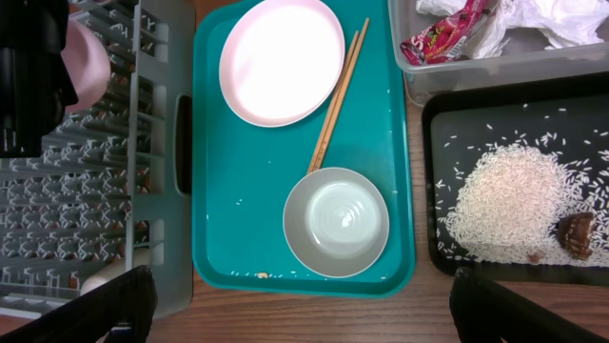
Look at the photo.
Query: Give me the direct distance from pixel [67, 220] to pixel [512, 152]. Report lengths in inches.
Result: 26 inches.
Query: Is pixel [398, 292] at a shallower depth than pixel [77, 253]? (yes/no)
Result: Yes.
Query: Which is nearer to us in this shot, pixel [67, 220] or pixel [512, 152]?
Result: Pixel [512, 152].
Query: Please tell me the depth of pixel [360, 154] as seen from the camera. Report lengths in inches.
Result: 15 inches.
